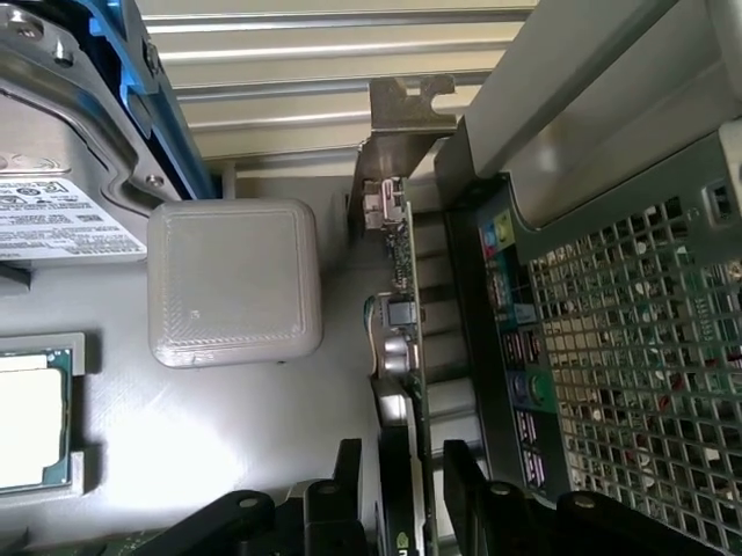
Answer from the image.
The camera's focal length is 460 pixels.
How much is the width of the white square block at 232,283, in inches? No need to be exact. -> ~1 inch.
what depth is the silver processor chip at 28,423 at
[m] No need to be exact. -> ~0.18 meters.
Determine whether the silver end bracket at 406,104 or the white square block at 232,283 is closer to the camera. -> The white square block.
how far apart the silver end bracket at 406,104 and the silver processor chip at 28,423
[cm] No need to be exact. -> ~19 centimeters.
